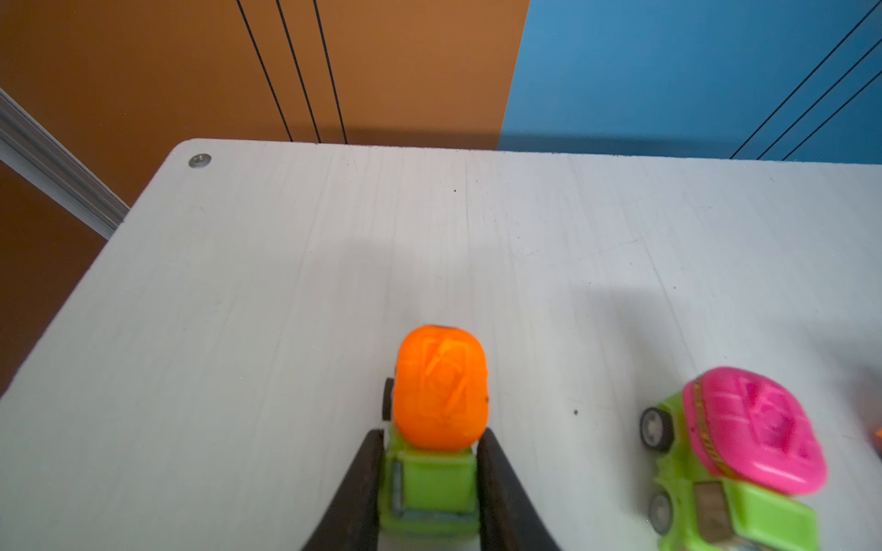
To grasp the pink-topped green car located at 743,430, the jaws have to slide right.
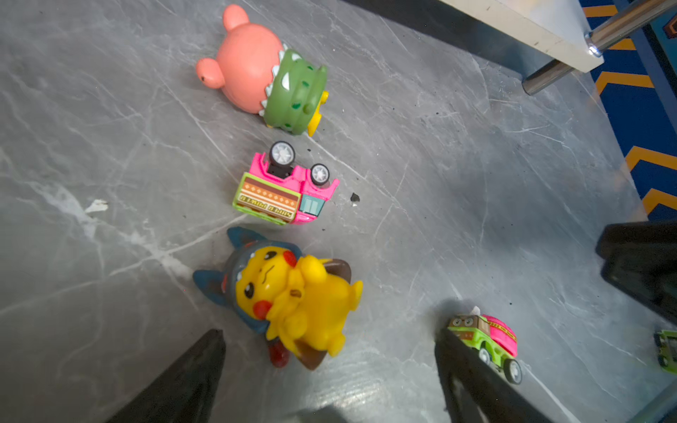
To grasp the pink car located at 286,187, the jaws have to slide left.
